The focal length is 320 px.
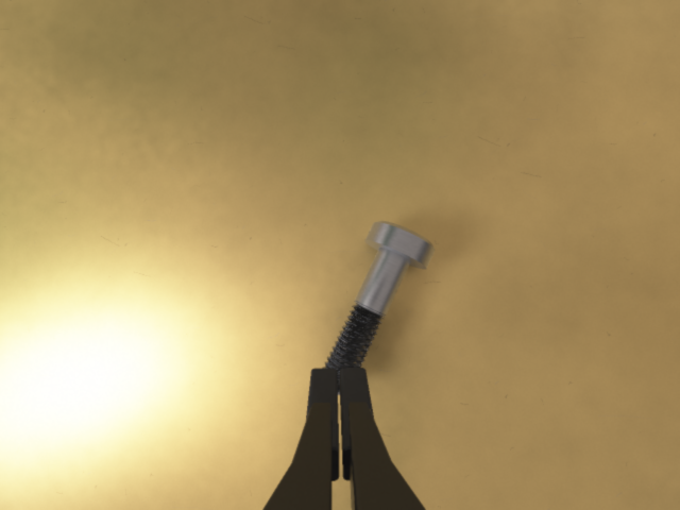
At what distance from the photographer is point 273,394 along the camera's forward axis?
19.8 cm

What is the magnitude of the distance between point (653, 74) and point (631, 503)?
252mm

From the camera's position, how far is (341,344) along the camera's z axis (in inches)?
6.92

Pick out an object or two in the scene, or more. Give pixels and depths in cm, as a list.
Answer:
- bolt [378,290]: 17.1 cm

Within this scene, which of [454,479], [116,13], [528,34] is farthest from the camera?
[116,13]

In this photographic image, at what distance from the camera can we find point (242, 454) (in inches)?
7.73

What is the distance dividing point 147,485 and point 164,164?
0.676 feet

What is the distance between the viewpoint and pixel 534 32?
0.684ft

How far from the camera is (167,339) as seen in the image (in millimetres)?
207

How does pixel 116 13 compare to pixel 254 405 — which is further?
pixel 116 13

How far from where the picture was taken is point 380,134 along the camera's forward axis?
21.0cm

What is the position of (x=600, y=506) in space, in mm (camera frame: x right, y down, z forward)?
(145, 139, 178)

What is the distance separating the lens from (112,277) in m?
0.215

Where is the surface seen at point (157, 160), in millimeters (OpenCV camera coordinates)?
(-125, -65, 221)

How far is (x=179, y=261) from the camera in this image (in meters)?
0.212

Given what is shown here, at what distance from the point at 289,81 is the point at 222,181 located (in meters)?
0.082

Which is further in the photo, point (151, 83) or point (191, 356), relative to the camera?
point (151, 83)

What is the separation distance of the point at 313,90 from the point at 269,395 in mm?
200
